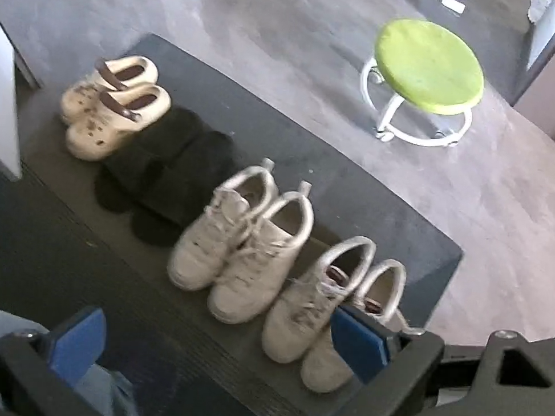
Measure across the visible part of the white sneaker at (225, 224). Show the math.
Physical size: about 9.4 cm
Opposite edges: (205, 209), (244, 239)
Apparent size = sqrt((244 - 205)^2 + (239 - 209)^2) = 49 px
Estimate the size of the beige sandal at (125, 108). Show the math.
Physical size: about 24.5 cm
Opposite edges: (68, 149), (157, 86)
Apparent size = sqrt((157 - 68)^2 + (149 - 86)^2) = 109 px
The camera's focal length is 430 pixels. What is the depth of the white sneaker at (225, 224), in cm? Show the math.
Distance from the camera = focal length * physical size / apparent size = 430 * 9.4 / 49 = 82.5 cm
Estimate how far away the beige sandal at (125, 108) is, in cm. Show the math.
Distance from the camera = focal length * physical size / apparent size = 430 * 24.5 / 109 = 96.7 cm
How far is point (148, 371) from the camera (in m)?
0.757
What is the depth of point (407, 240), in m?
0.846
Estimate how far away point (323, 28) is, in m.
1.104
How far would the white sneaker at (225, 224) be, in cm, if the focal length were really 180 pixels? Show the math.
Distance from the camera = focal length * physical size / apparent size = 180 * 9.4 / 49 = 34.5 cm
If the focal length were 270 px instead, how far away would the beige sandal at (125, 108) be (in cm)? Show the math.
Distance from the camera = focal length * physical size / apparent size = 270 * 24.5 / 109 = 60.7 cm
